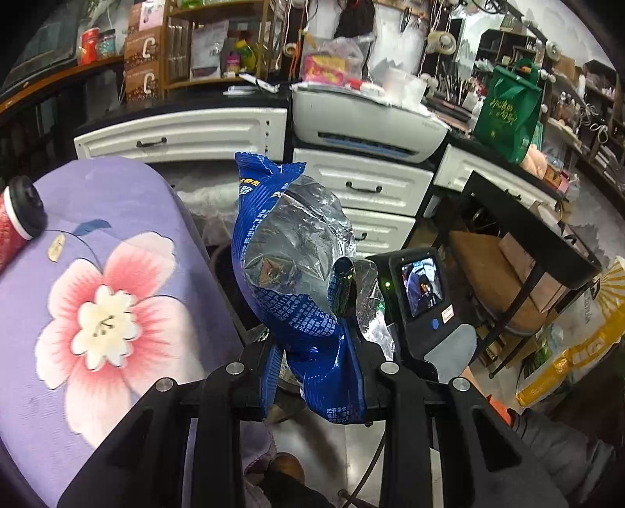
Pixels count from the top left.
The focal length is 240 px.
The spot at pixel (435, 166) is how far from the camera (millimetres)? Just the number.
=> 643
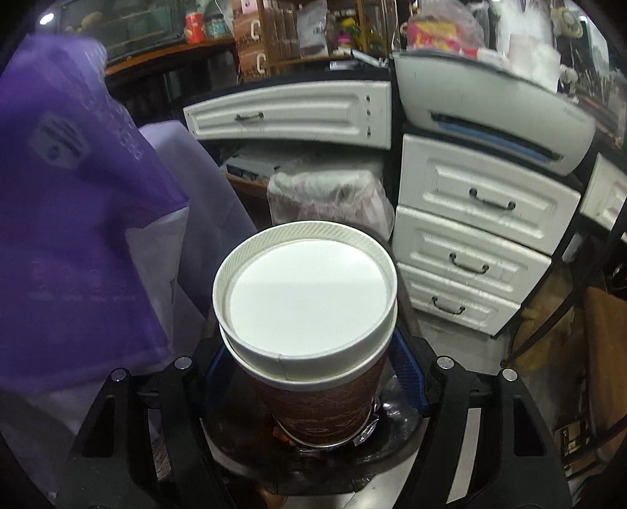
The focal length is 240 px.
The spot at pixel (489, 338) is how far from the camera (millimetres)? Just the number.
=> 652
